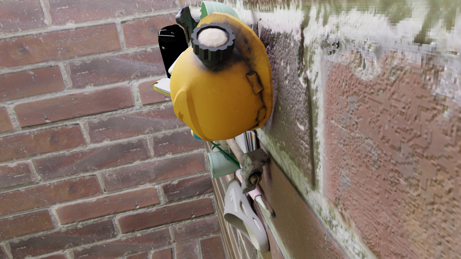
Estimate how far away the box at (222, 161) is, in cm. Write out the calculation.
Endpoints: (211, 147), (237, 169)
Physical size ≈ 12.9 cm
Size in the image = √((237 − 211)² + (169 − 147)²) = 34 px
Focal length ≈ 330 px
Distance = focal length × physical size / size in the image = 330 × 12.9 / 34 = 125.2 cm
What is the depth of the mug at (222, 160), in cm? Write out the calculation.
Endpoints: (213, 142), (213, 178)
Physical size ≈ 11.5 cm
Size in the image = 178 − 142 = 36 px
Distance = focal length × physical size / size in the image = 330 × 11.5 / 36 = 105.4 cm
